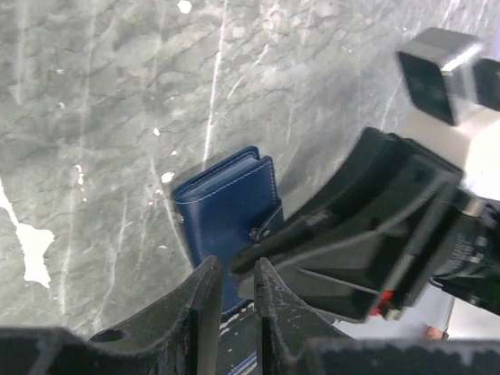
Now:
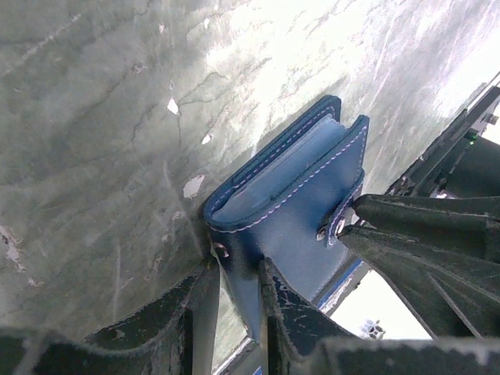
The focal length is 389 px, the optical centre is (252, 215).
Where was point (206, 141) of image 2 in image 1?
[173, 153]
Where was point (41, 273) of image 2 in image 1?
[89, 197]
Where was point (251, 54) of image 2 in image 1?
[196, 114]
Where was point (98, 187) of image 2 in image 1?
[119, 161]
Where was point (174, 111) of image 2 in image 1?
[157, 134]
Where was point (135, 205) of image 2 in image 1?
[136, 177]
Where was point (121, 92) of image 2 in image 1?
[133, 120]
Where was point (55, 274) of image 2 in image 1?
[95, 200]
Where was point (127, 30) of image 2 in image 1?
[138, 97]
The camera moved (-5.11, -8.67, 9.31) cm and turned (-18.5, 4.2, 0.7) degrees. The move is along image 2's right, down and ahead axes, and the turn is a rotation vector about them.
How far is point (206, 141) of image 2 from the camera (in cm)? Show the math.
In image 1: (173, 153)
Lens distortion: small
Corrected for the turn = (173, 153) rotated by (18.5, -4.2, -0.7) degrees = (130, 11)
Shift in y = 11 - 141 = -130 px
Pixels from centre = 11 - 215 = -204 px
Depth = (focal length * move down - pixels from centre * move ahead) / shift = (389 * (-8.67) - (-204) * 9.31) / (-130) = (-3372.63 - (-1899.24)) / (-130) = -1473.39 / (-130) = 11.3 cm
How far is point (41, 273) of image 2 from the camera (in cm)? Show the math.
In image 1: (89, 197)
Lens distortion: small
Corrected for the turn = (89, 197) rotated by (18.5, -4.2, -0.7) degrees = (40, 64)
Shift in y = 64 - 273 = -209 px
Pixels from centre = 64 - 215 = -151 px
Depth = (focal length * move down - pixels from centre * move ahead) / shift = (389 * (-8.67) - (-151) * 9.31) / (-209) = (-3372.63 - (-1405.81)) / (-209) = -1966.82 / (-209) = 9.4 cm
